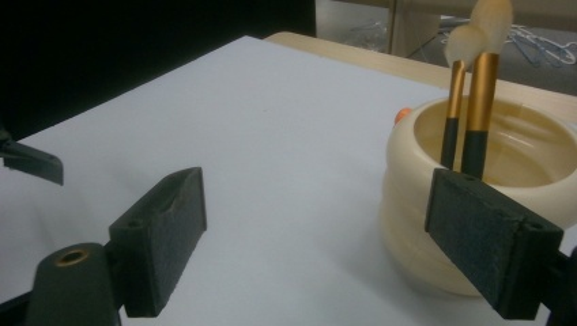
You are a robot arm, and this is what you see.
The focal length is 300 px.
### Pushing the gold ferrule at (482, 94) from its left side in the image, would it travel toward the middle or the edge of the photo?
the edge

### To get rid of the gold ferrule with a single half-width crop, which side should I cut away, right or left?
right

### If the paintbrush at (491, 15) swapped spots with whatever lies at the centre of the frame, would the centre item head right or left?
right

